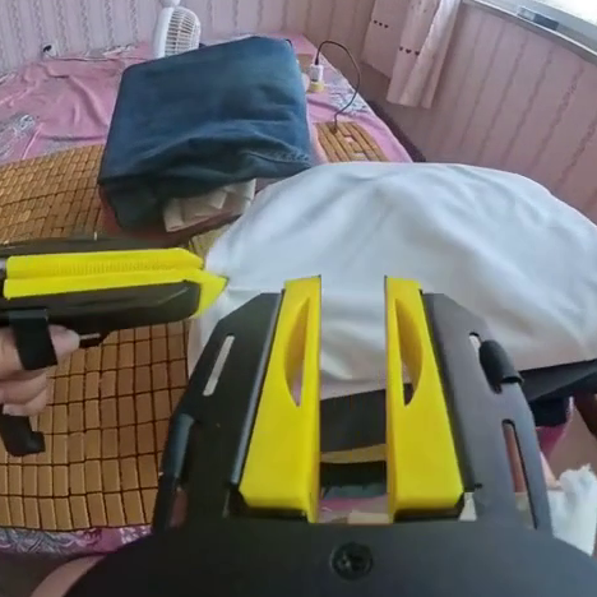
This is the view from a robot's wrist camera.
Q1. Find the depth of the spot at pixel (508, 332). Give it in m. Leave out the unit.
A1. 0.219

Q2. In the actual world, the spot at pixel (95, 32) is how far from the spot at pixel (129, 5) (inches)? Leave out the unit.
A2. 9.1

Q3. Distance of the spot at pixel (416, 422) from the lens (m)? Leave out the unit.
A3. 0.068

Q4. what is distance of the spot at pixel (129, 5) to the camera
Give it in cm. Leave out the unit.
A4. 133.3

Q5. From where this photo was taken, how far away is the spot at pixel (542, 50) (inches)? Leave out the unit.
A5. 34.9

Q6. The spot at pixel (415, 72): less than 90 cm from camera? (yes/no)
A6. No

